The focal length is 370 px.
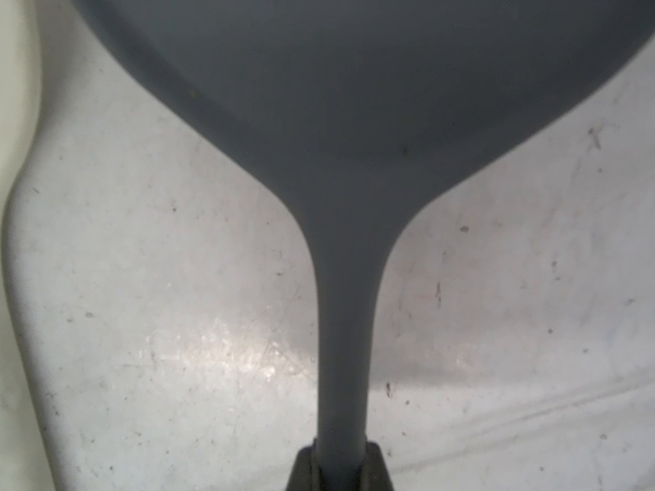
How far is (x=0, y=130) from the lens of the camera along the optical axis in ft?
0.299

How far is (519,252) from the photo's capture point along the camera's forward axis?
9.7 cm

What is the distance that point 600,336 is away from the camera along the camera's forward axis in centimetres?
10.1

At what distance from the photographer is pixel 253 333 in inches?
4.31

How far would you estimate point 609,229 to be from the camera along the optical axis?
0.305 ft

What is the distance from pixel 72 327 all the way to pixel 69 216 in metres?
0.033

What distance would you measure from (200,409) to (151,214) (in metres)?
0.059

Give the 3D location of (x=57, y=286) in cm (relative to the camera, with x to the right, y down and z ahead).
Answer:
(-7.7, 1.1, 10.9)

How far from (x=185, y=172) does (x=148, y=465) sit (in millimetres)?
96

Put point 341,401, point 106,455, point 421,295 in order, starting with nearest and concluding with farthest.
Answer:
point 341,401, point 421,295, point 106,455

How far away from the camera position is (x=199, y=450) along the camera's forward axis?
12.4 cm

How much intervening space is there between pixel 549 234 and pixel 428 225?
31 mm

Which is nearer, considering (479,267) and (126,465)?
(479,267)

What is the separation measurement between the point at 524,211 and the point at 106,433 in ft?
0.469

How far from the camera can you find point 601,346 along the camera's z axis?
102 millimetres

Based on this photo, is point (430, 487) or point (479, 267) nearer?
point (479, 267)

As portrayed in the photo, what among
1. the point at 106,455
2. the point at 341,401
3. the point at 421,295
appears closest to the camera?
the point at 341,401

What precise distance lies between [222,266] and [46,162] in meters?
0.050

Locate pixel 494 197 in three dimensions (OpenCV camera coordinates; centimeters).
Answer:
(4.2, -1.1, 9.3)

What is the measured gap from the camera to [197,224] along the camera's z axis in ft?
0.329

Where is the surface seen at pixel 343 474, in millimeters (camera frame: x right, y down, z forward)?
(4, 50, 85)

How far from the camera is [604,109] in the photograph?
85mm
